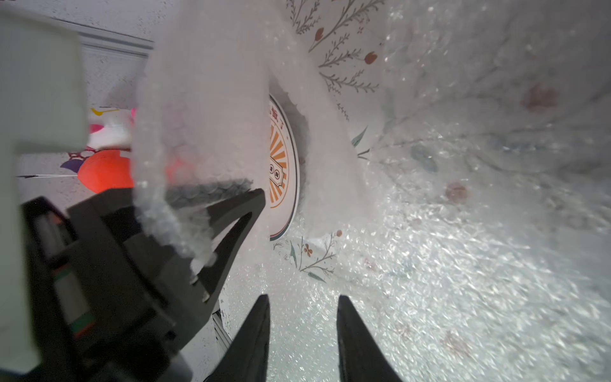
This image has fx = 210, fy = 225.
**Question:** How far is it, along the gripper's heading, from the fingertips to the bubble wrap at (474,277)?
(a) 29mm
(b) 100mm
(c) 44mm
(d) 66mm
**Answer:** a

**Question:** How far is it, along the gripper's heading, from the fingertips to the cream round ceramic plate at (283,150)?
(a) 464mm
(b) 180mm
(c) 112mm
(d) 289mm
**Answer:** b

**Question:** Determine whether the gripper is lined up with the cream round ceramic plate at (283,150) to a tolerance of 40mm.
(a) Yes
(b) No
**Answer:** a

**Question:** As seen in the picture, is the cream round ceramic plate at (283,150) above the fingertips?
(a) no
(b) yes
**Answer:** b

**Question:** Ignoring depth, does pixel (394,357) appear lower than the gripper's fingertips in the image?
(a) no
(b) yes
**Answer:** b

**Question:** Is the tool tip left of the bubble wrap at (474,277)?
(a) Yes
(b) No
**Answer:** a

